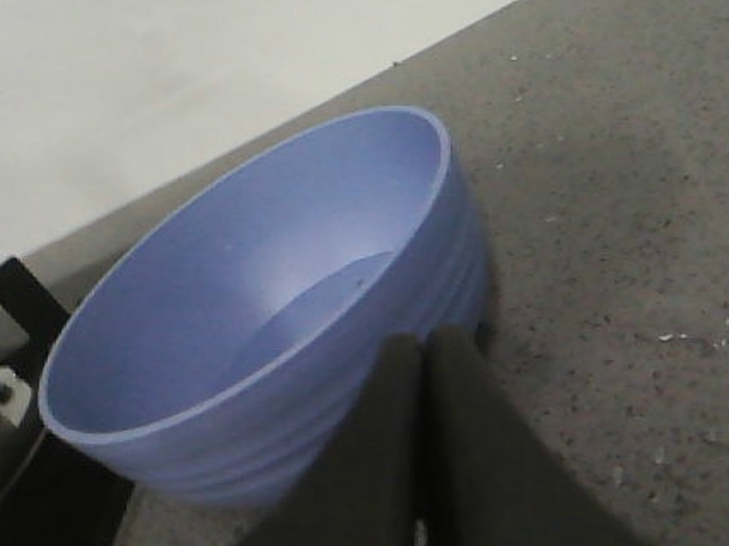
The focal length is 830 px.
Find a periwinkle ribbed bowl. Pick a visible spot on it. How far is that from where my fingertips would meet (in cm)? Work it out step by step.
Where the fingertips would meet: pixel (434, 391), depth ≈ 11.7 cm
Periwinkle ribbed bowl: pixel (205, 371), depth ≈ 32.5 cm
Forward = object depth - fingertip depth = 32.5 - 11.7 = 20.8 cm
Right of the fingertips ≈ -8.8 cm
Down from the fingertips ≈ 4.8 cm
Distance = √(forward² + right² + down²) = √(20.8² + (-8.8)² + 4.8²) = 23.1 cm
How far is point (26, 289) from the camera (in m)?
0.426
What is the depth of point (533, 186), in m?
0.358
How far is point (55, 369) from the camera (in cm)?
27.8
